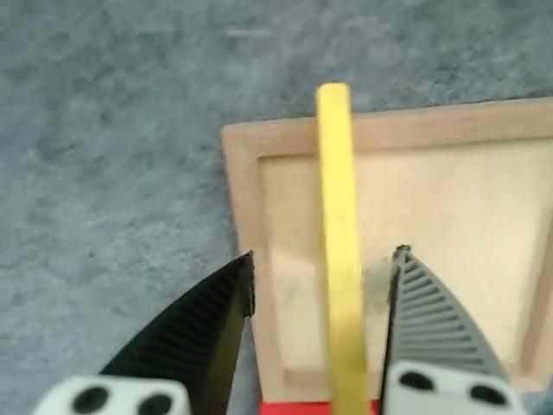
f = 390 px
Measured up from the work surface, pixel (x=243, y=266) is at 2.6 cm.
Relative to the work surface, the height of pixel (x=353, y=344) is 5.4 cm.
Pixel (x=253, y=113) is 0.0 cm above the work surface.
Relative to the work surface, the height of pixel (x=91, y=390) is 7.6 cm.
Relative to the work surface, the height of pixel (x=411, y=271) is 3.4 cm.
